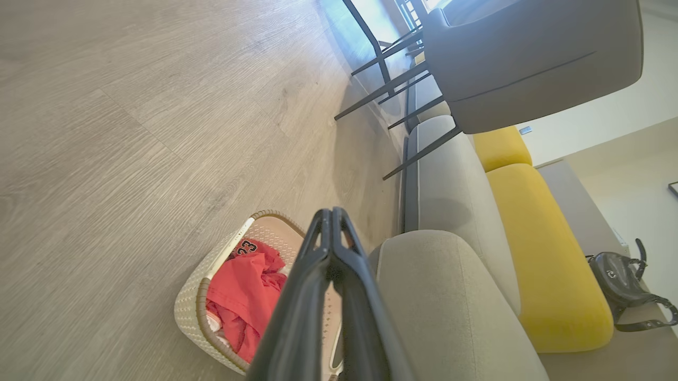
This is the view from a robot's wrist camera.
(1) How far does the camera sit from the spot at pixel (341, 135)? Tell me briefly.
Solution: The spot at pixel (341, 135) sits about 43.2 inches away.
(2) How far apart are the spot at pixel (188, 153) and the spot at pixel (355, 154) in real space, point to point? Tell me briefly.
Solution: They're about 27.7 inches apart.
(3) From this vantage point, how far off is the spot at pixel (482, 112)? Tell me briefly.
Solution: About 37.6 inches from the camera.
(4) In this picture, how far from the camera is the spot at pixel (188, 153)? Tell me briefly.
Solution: 21.4 inches.
